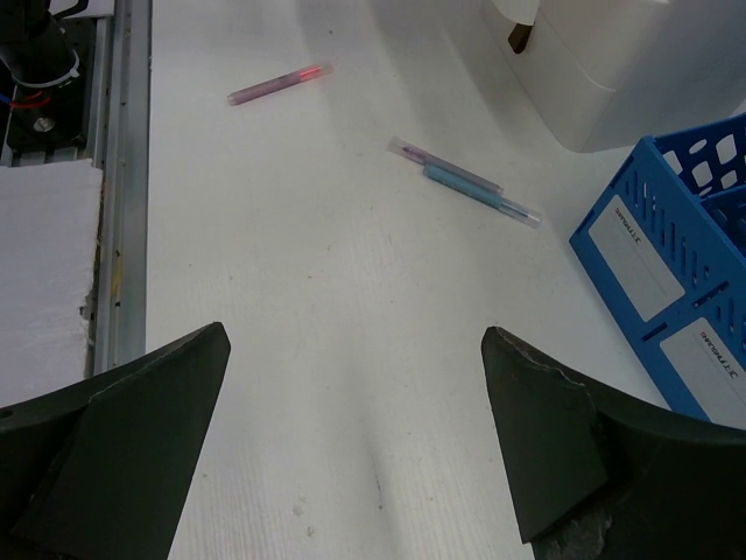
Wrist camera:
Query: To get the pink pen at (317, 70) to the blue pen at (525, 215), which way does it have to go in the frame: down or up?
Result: Down
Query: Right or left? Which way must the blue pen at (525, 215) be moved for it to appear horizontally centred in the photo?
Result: Left
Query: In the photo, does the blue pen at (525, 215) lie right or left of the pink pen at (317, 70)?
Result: Right
